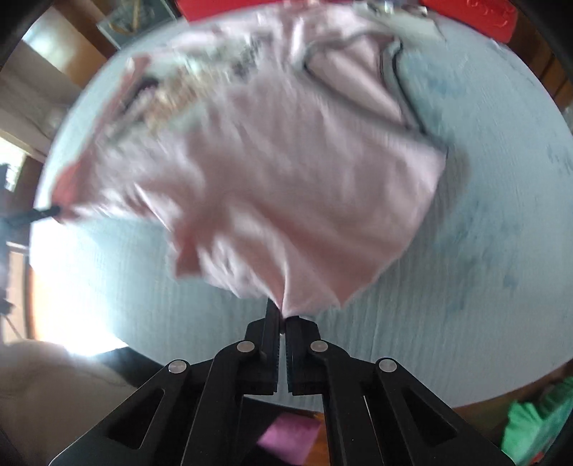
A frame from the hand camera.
From where this photo was taken, how far away is the surface at (243, 156)?
Approx. 0.186 m
How far off is the surface at (427, 251) from whoever took this picture?
Approx. 0.152 m
What distance is the surface at (110, 332) from the camera at?
Approx. 0.196 m
